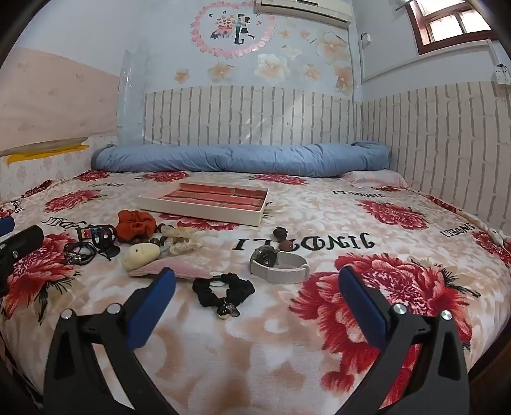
[request] Would a 5.7 cm slot accommodate the watch widthwise? Return a boolean.
[reply] False
[request] Judging from the image, how far is the black scrunchie near (240,289) from the shallow white box near (149,200)? Roughly is fine. Tell me briefly.
[reply] Best guess: 37 cm.
[request] Looking at this photo, what's the depth of the watch? Roughly is fine. Tell me briefly.
[reply] Estimated at 29 cm.
